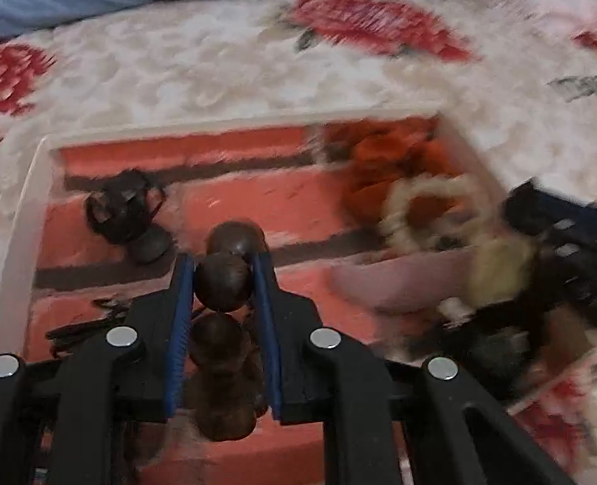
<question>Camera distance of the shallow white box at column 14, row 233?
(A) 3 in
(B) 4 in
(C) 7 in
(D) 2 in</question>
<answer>(C)</answer>
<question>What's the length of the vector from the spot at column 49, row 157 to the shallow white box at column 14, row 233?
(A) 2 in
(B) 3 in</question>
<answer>(B)</answer>
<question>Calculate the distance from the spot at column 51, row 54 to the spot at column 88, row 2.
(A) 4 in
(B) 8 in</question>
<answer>(A)</answer>
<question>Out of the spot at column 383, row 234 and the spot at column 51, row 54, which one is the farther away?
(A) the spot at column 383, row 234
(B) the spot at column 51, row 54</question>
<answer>(B)</answer>
